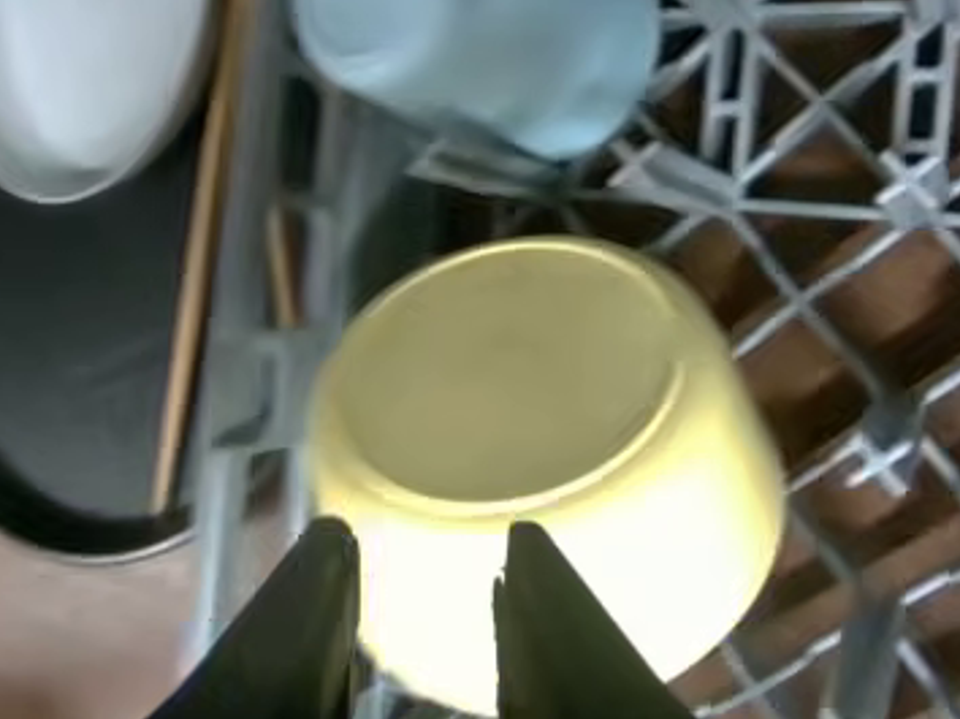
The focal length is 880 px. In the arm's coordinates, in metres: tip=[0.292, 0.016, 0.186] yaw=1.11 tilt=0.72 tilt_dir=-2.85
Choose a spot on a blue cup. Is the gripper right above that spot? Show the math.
Blue cup: at (470, 4)
Where the gripper would land: (668, 441)
Gap right in the picture ≈ -0.044 m
Gap up in the picture ≈ 0.099 m
Picture right, in the arm's axes = (cos(yaw), sin(yaw)) = (cos(1.11), sin(1.11)) = (0.445, 0.896)
Picture up, in the arm's axes = (-sin(yaw), cos(yaw)) = (-0.896, 0.445)
Move = gap right × picture right + gap up × picture up = -0.044 × (0.445, 0.896) + 0.099 × (-0.896, 0.445) = (-0.108, 0.005) m
New position = tip + move = (0.292, 0.016) + (-0.108, 0.005) = (0.184, 0.021) m
Distance to move = √((-0.108)² + 0.005²) = 0.108 m
Lined up (within 0.02 m)? 0.108 ≥ 0.02, so no
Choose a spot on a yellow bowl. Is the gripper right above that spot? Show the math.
Yellow bowl: at (538, 443)
Where the gripper would land: (668, 441)
Gap right in the picture ≈ -0.026 m
Gap up in the picture ≈ -0.002 m
Picture right, in the arm's axes = (cos(yaw), sin(yaw)) = (cos(1.11), sin(1.11)) = (0.445, 0.896)
Picture up, in the arm's axes = (-sin(yaw), cos(yaw)) = (-0.896, 0.445)
Move = gap right × picture right + gap up × picture up = -0.026 × (0.445, 0.896) + (-0.002) × (-0.896, 0.445) = (-0.010, -0.024) m
New position = tip + move = (0.292, 0.016) + (-0.010, -0.024) = (0.282, -0.008) m
Distance to move = √((-0.010)² + (-0.024)²) = 0.026 m
Lined up (within 0.02 m)? 0.026 ≥ 0.02, so no
